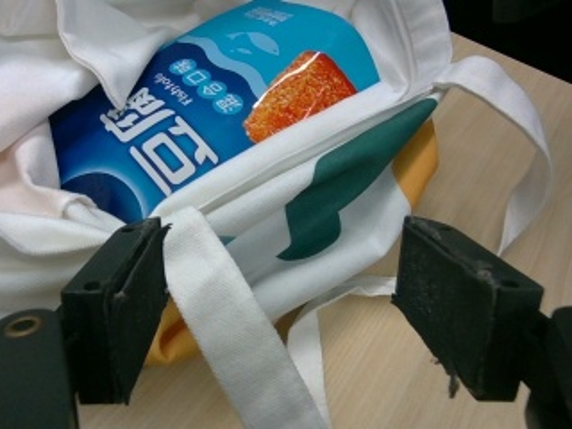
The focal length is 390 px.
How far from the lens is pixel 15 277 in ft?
0.417

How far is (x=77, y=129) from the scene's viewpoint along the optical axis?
0.213 meters

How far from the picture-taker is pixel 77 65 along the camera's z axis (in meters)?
0.210

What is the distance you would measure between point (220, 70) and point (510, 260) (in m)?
0.241

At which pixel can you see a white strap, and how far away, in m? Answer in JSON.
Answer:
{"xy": [222, 313], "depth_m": 0.122}

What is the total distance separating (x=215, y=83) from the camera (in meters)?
0.227

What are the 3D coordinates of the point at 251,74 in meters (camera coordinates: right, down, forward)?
(-0.021, -0.084, 0.230)

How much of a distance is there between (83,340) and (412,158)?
20.8 cm

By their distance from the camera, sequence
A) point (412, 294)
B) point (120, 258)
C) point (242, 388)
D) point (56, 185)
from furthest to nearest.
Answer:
point (56, 185)
point (242, 388)
point (412, 294)
point (120, 258)

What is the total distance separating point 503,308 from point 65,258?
0.126 m

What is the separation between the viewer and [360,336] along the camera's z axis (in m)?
0.236

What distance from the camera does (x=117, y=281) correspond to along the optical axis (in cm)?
7.0

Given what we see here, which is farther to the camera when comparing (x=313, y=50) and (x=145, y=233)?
(x=313, y=50)

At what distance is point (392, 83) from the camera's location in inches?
10.20

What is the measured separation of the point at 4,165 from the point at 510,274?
0.680 ft

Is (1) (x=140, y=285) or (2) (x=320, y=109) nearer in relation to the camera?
(1) (x=140, y=285)

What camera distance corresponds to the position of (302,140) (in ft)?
0.676

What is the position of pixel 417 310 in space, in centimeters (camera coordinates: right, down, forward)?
(3.1, 2.3, 9.5)
